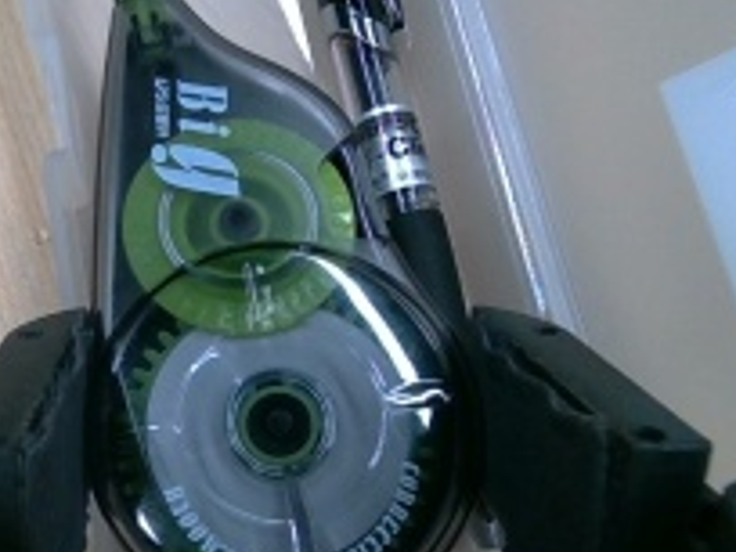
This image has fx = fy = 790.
Pixel 564,131 is less than 30 cm from camera, true? Return a boolean. true
How far does the correction tape located at 261,366 lie from the point of view of this shot? around 8.5 cm
Give the depth of pixel 243,478 relative to the camera. around 8.2 cm
Estimate the distance between the camera and pixel 344,485. around 8.4 cm
How far is the correction tape located at 261,366 to pixel 34,19? around 9.7 cm
Checking: how far is pixel 34,19 from my camera right now? around 14.2 cm
